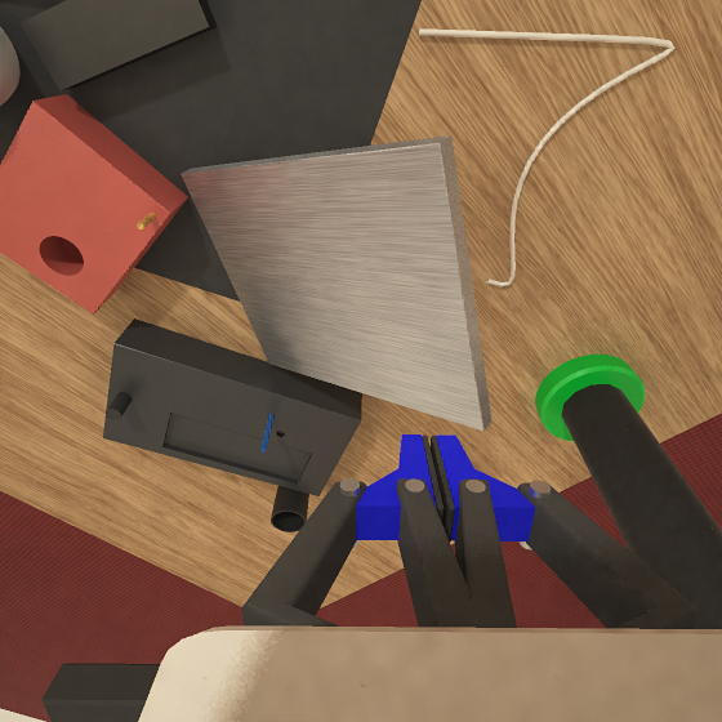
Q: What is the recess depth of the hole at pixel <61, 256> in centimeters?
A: roughly 2.7cm
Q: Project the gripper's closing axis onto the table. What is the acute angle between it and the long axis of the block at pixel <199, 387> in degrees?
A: roughly 22 deg
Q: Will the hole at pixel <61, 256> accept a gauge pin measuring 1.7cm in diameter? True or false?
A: true
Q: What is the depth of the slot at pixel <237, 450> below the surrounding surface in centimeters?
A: roughly 0.5cm
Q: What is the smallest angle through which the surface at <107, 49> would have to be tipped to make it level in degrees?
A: roughly 0 deg
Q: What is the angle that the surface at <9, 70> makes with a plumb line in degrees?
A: roughly 13 deg
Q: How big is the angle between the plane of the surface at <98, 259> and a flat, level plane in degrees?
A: roughly 0 deg
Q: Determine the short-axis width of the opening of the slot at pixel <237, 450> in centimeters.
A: roughly 4.6cm
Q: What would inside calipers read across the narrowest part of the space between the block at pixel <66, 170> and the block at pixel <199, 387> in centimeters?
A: roughly 2.6cm
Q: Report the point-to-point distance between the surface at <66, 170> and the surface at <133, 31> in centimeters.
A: roughly 9.1cm
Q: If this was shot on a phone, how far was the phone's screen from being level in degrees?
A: roughly 35 deg
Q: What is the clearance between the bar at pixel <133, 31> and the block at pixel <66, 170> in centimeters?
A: roughly 0.7cm
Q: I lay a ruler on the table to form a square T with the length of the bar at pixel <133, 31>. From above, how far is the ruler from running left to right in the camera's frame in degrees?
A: roughly 71 deg
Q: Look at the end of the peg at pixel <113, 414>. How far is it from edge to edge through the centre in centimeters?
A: roughly 1.2cm
